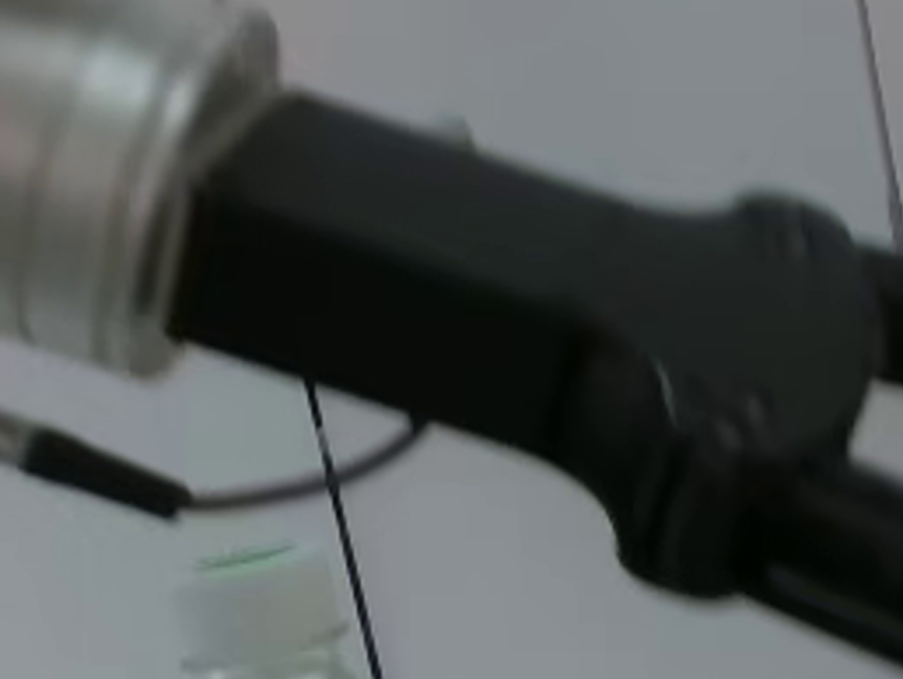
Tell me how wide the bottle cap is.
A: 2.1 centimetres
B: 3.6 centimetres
A
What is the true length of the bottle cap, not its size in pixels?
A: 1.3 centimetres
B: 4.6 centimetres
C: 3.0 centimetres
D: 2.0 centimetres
C
